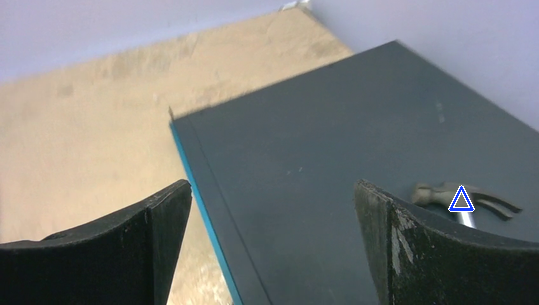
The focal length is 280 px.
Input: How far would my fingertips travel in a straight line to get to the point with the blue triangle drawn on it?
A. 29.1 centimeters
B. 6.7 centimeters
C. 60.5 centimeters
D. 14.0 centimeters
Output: D
